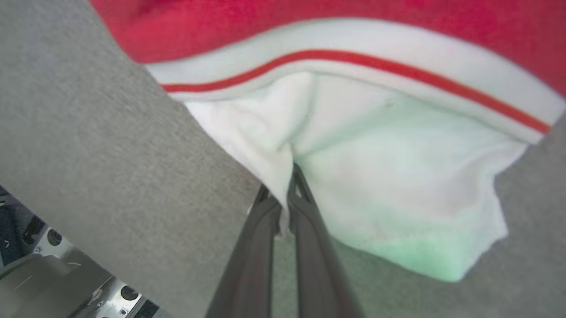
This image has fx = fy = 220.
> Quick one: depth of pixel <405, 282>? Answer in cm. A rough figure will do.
It's about 11 cm away.
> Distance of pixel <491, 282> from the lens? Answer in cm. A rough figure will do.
Its depth is about 11 cm.
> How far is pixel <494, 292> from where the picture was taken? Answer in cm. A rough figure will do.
Depth: 11 cm.
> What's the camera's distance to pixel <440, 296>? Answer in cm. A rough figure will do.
About 11 cm.
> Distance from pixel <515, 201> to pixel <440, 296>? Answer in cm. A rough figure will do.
Roughly 6 cm in a straight line.
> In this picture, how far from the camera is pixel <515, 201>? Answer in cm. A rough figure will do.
10 cm or so.
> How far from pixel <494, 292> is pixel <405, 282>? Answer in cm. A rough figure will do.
Estimated: 5 cm.
